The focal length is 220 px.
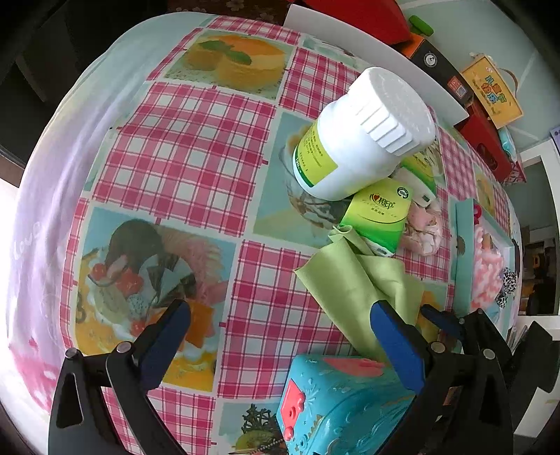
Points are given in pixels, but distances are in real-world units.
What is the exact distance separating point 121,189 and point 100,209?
0.022 metres

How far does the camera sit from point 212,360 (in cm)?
12.8

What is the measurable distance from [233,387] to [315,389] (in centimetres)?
6.9

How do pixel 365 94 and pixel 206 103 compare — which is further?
pixel 206 103

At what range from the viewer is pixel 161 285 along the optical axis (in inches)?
4.90

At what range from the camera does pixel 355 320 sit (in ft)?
0.503

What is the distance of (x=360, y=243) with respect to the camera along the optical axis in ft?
0.473

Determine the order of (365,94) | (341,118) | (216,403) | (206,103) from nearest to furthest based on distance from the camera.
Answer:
(365,94), (341,118), (216,403), (206,103)

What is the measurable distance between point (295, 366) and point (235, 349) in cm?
4.4

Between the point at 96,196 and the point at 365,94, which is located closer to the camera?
the point at 365,94

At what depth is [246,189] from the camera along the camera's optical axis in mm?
151

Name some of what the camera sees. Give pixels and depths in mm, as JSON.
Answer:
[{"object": "checked worktop", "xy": [182, 151], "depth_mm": 138}]

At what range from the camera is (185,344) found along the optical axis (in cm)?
12.4

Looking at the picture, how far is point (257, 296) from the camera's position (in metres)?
0.145

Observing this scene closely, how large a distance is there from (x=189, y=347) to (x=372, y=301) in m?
0.138

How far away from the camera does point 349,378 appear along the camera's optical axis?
0.096 metres

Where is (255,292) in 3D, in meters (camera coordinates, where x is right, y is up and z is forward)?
(-0.016, -0.036, 0.145)

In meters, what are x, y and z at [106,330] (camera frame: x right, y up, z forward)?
(-0.122, -0.063, 0.105)
